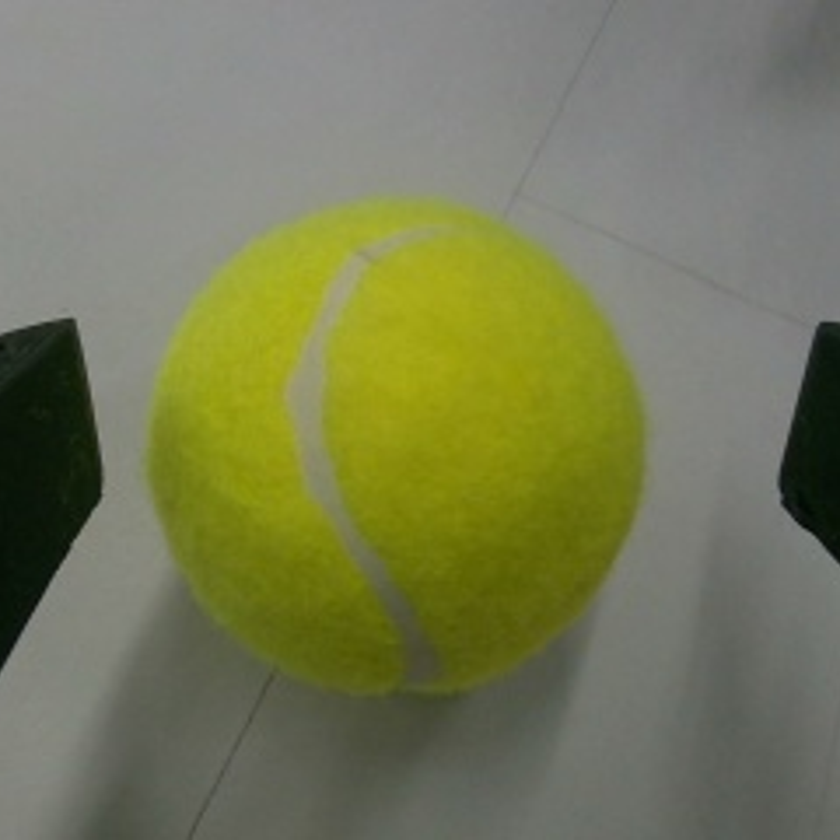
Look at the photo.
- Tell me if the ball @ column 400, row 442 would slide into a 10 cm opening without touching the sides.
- yes
